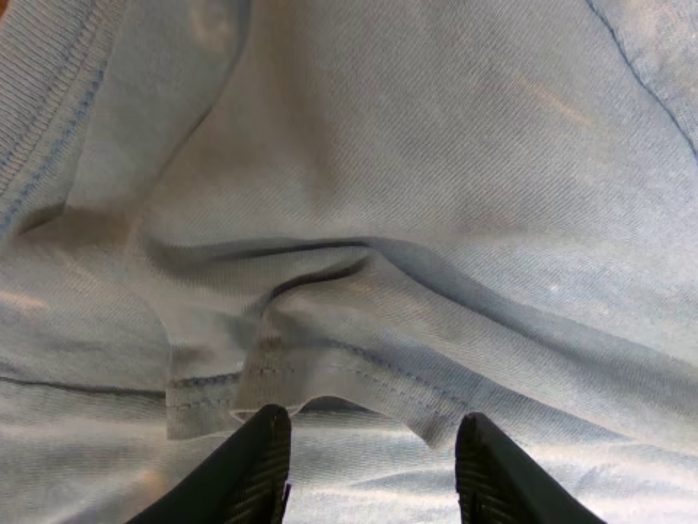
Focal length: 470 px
Moving straight along its axis, the tool tip reaches the level of the cloth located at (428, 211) after 0.031 metres.
Centering the tool tip on the cloth calls for a sideways translation of 0.013 metres to the right.
In image space, the end effector points at the cloth after moving up.
